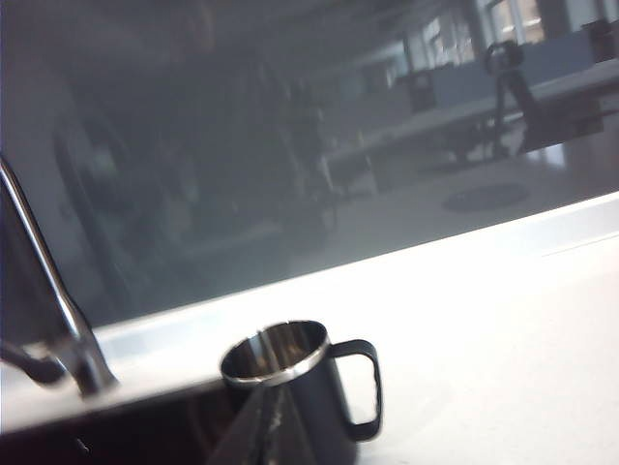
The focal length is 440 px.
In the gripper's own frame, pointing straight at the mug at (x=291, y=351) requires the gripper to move down.
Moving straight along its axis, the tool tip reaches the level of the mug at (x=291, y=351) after 7 inches.
